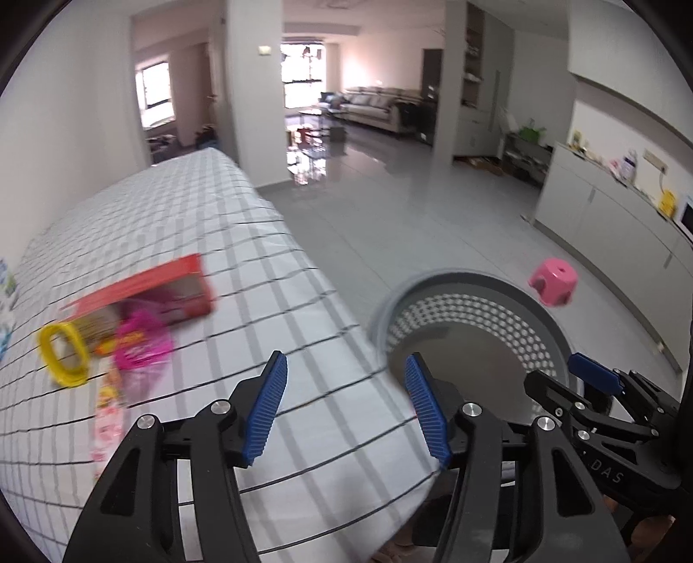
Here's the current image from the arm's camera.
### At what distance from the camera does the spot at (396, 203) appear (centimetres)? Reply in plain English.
The spot at (396, 203) appears at a camera distance of 205.9 cm.

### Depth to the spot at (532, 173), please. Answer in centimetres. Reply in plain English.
The spot at (532, 173) sits 272.4 cm from the camera.

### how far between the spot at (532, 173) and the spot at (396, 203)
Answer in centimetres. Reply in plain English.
The spot at (396, 203) lies at a distance from the spot at (532, 173) of about 242.3 cm.

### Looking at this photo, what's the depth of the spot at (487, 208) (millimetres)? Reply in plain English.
The range from the camera to the spot at (487, 208) is 2107 mm.

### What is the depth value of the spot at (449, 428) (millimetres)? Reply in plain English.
The camera sees the spot at (449, 428) at a depth of 70 mm.

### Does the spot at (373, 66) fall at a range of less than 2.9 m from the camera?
nope

